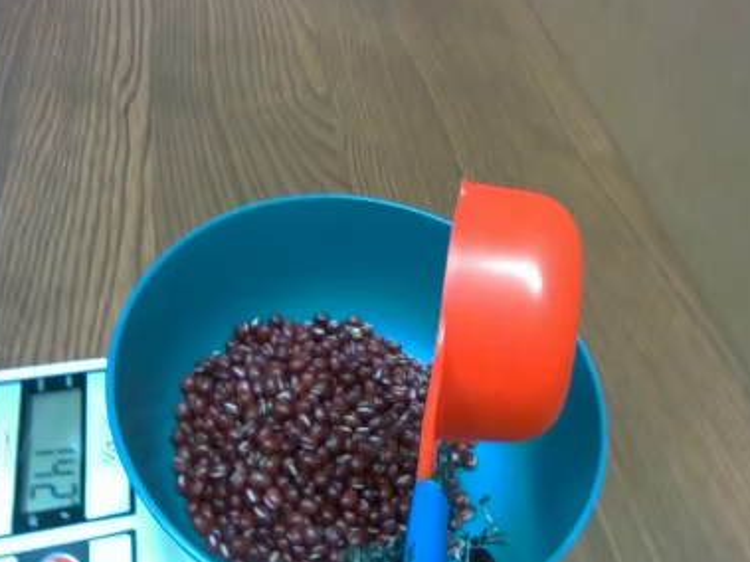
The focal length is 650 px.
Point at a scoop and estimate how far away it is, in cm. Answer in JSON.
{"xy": [529, 299], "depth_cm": 11.3}
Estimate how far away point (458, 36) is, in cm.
59.9
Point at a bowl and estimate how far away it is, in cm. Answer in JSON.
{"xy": [303, 256], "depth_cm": 27.1}
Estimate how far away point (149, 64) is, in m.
0.436
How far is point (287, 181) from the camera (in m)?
0.408
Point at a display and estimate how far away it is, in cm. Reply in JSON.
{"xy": [54, 448], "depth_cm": 25.2}
